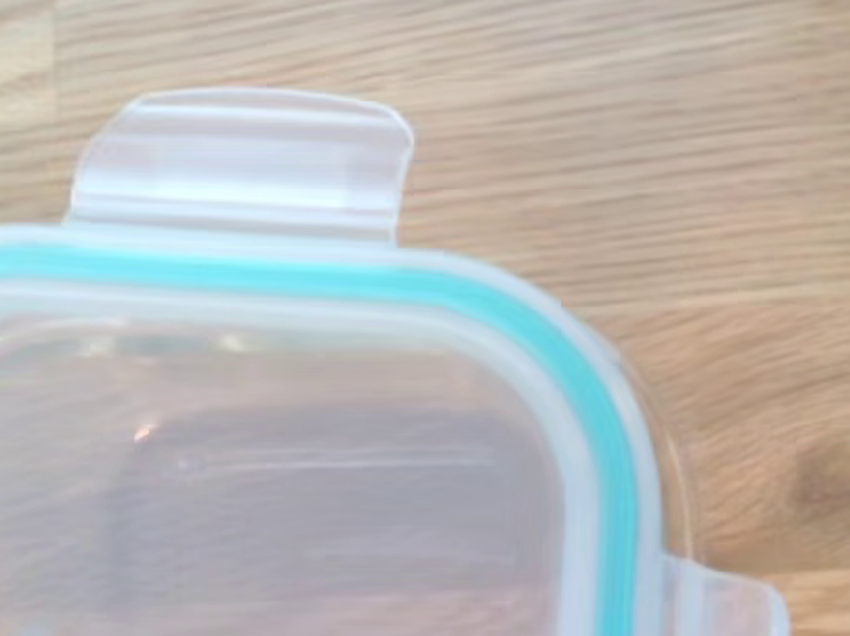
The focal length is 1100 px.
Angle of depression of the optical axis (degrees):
81
